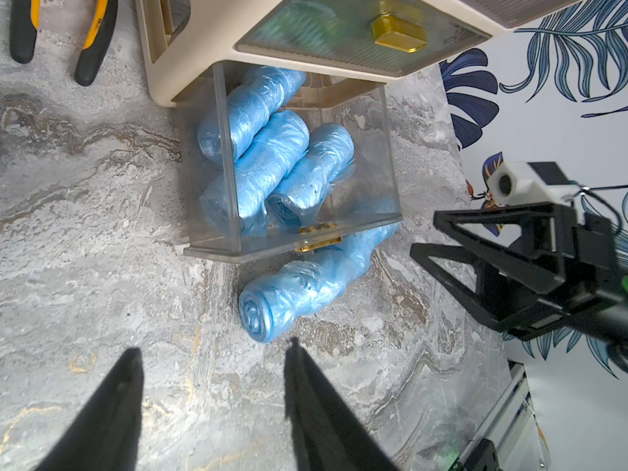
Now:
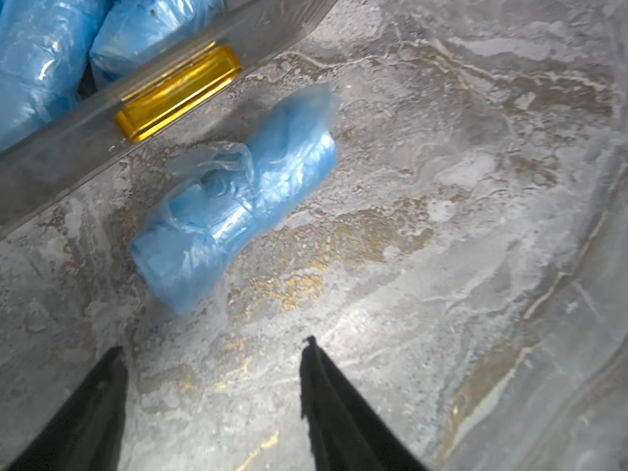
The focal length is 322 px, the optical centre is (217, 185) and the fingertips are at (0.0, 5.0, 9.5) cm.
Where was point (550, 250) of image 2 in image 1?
[391, 381]
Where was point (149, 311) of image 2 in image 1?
[229, 333]
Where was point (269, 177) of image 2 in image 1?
[324, 289]
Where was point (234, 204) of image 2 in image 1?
[307, 295]
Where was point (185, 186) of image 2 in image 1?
[292, 276]
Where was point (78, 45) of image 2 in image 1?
[275, 183]
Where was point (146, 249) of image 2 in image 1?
[269, 300]
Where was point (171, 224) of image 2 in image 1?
[284, 292]
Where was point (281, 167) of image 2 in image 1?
[330, 287]
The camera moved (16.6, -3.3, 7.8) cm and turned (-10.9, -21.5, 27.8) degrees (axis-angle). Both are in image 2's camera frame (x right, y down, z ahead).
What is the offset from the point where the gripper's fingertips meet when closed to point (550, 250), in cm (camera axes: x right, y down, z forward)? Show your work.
Same point in image 1: (391, 381)
Lens distortion: small, but non-square pixels can throw off triangulation
Depth ≈ 18.3 cm
Right of the camera ≈ 19.0 cm
Down from the camera ≈ 3.5 cm
Offset = (right, down, depth) - fingertips = (19.0, 3.5, 18.3) - (0.0, 5.0, 9.5) = (19.0, -1.5, 8.8) cm
Would the fingertips close on that exact spot? no
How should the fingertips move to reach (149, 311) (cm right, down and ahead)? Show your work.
Same point in image 1: (229, 333)
Lens distortion: small
Corrected for the turn = (229, 333) rotated by (10.9, 21.5, -27.8) degrees = (409, 226)
Parallax in x = 409 - 149 = 260 px
Pixels from centre = 409 - 217 = 192 px
Depth = (focal length · move right - pixels from centre · move ahead) / parallax = (322 · 16.6 - 192 · 7.8) / 260 = (5345.2 - 1497.6) / 260 = 3847.6 / 260 = 14.8 cm
Right of the camera ≈ -3.1 cm
Down from the camera ≈ 5.4 cm
Offset = (right, down, depth) - fingertips = (-3.1, 5.4, 14.8) - (0.0, 5.0, 9.5) = (-3.1, 0.4, 5.3) cm
Would the fingertips close on that exact spot? no
